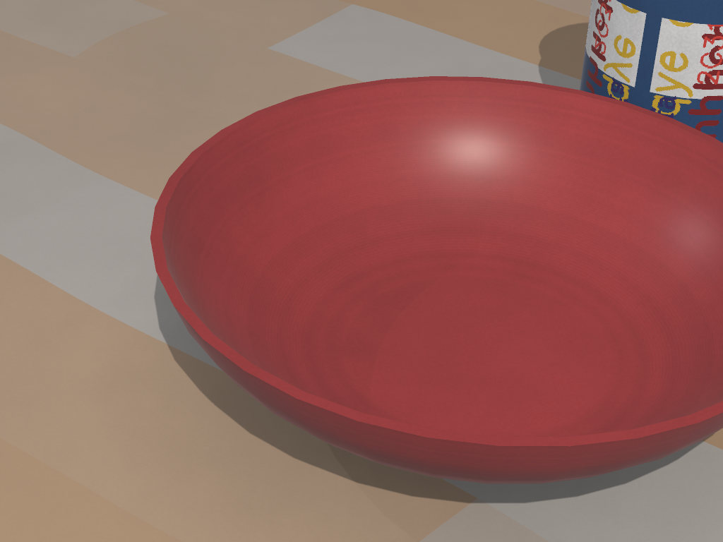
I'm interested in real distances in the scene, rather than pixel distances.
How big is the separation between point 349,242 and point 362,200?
1.6cm

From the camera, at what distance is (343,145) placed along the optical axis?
1.461 feet

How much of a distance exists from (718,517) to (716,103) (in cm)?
14.8

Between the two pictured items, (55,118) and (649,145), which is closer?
(649,145)

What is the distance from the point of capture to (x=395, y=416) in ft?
1.24

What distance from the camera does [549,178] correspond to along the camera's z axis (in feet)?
1.48

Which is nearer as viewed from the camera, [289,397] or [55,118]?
[289,397]

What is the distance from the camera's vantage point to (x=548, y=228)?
445mm

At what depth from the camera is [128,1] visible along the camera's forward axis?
1.976ft

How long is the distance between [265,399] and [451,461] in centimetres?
4.6

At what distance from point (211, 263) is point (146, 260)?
0.05 meters

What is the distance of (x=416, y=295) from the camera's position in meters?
0.42

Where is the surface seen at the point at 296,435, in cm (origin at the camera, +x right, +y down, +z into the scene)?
(-1.7, 4.3, 37.7)

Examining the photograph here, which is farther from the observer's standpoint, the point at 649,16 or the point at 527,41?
the point at 527,41

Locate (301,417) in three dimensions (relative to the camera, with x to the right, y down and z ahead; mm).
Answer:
(-14, 33, 326)

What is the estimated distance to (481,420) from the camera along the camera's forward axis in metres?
0.38

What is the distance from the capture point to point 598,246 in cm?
43.8
